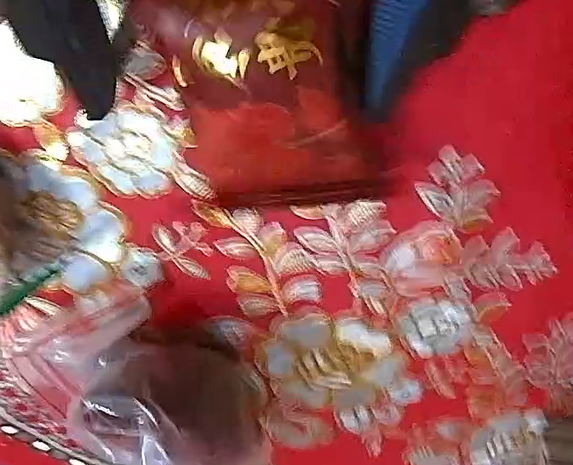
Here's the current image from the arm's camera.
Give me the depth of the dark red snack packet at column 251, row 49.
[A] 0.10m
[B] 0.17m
A
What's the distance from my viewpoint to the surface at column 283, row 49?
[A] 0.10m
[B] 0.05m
A
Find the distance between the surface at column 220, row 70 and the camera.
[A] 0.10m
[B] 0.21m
A
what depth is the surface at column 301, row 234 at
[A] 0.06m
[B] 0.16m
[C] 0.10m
B
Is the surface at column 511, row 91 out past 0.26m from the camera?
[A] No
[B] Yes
A
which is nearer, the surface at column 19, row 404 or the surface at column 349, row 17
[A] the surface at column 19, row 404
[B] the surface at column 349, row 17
B
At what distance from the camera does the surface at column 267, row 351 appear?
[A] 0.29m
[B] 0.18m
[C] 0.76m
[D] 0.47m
B
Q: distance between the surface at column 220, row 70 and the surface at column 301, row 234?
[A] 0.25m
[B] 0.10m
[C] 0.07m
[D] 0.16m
C
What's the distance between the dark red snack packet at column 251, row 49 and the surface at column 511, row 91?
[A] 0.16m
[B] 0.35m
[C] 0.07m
C
